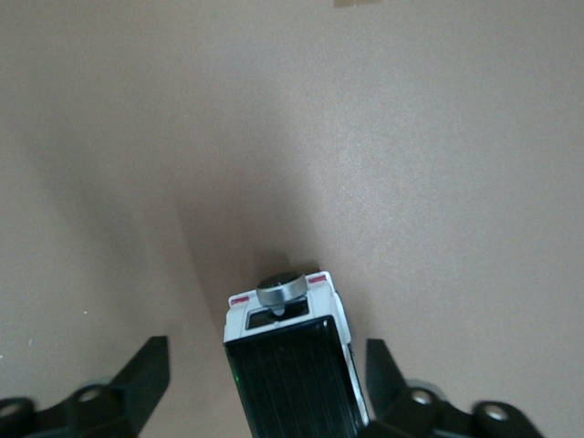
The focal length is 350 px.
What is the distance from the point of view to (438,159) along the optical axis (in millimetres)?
176

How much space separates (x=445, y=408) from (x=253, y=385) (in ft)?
0.224

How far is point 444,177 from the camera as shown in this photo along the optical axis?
17.7 cm

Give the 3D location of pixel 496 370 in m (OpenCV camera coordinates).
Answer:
(0.108, 0.081, 0.187)

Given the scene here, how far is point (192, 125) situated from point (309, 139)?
0.058 m

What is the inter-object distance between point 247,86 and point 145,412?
0.146 meters

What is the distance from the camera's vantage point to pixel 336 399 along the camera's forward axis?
134mm

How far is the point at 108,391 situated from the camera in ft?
0.363

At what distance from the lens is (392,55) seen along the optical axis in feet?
0.561

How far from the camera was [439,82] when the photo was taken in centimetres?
17.2

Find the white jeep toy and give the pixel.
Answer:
(290, 351)

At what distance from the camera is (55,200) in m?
0.176

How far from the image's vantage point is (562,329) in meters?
0.185

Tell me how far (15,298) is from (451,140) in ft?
0.773

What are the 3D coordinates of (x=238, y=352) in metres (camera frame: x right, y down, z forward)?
(-0.021, 0.050, 0.133)
